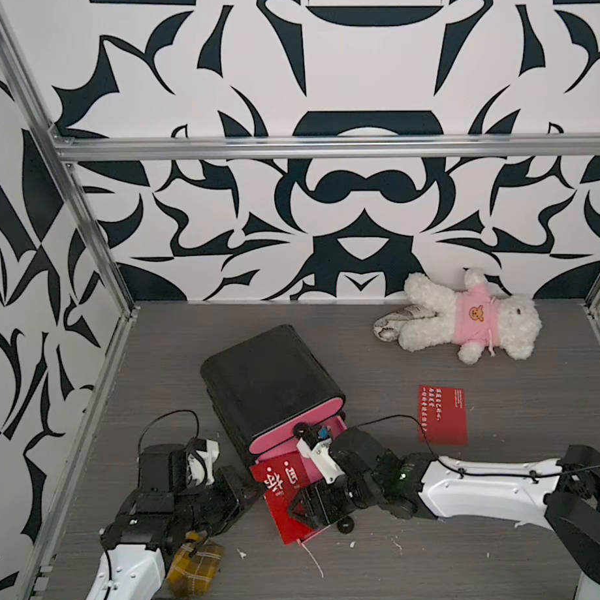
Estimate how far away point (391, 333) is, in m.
1.13
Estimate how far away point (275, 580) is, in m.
0.83
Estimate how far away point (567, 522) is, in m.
0.46
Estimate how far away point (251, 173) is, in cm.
100.2
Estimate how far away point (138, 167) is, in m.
0.99
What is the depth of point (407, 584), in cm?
83.0
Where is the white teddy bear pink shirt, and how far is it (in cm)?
(480, 318), 109.3 cm
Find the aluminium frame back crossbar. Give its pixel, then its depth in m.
(64, 145), 0.930 m
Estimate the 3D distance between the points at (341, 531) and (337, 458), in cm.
22.2
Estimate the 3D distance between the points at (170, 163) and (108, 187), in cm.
15.0
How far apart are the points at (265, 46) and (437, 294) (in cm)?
59.0
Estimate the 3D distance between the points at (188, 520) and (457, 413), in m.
0.58
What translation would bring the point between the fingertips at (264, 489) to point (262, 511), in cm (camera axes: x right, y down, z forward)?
0.0, 3.1, -1.5
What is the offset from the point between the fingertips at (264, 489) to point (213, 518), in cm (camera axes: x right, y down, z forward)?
-5.7, 1.1, -10.7
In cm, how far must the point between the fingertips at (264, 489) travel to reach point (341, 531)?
15.1
